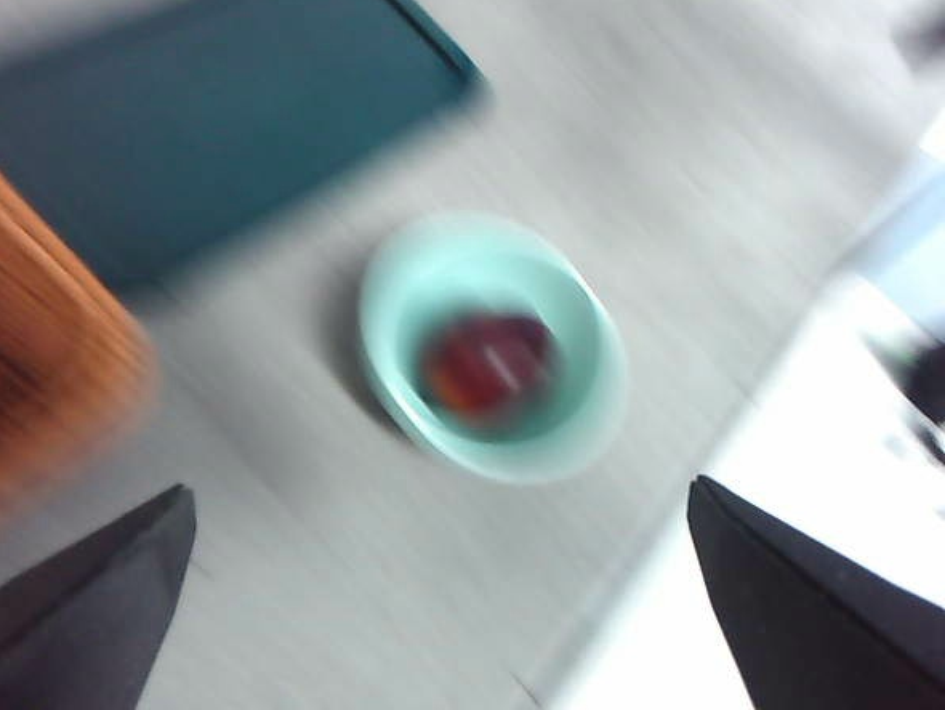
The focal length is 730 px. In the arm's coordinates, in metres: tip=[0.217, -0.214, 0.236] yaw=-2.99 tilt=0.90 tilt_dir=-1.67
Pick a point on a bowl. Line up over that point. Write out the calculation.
Bowl: pixel (575, 420)
Where the gripper would land: (300, 638)
Offset right in the image: about 0.117 m
Offset up in the image: about 0.093 m
Image right, in the arm's axes = (cos(yaw), sin(yaw)) = (cos(-2.99), sin(-2.99)) = (-0.989, -0.151)
Image up, in the arm's axes = (-sin(yaw), cos(yaw)) = (0.151, -0.989)
Move = offset right * image right + offset up * image up = 0.117 * (-0.989, -0.151) + 0.093 * (0.151, -0.989) = (-0.102, -0.110) m
New position = tip + move = (0.217, -0.214) + (-0.102, -0.110) = (0.115, -0.324) m
Length of the move = sqrt((-0.102)^2 + (-0.110)^2) = 0.150 m
Lined up before moving (within 0.02 m)? 0.150 >= 0.02, so no
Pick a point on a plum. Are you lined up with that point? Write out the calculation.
Plum: pixel (484, 367)
Where the gripper would land: (300, 638)
Offset right in the image: about 0.067 m
Offset up in the image: about 0.109 m
Image right, in the arm's axes = (cos(yaw), sin(yaw)) = (cos(-2.99), sin(-2.99)) = (-0.989, -0.151)
Image up, in the arm's axes = (-sin(yaw), cos(yaw)) = (0.151, -0.989)
Move = offset right * image right + offset up * image up = 0.067 * (-0.989, -0.151) + 0.109 * (0.151, -0.989) = (-0.050, -0.118) m
New position = tip + move = (0.217, -0.214) + (-0.050, -0.118) = (0.167, -0.332) m
Length of the move = sqrt((-0.050)^2 + (-0.118)^2) = 0.128 m
Lined up (within 0.02 m)? 0.128 >= 0.02, so no
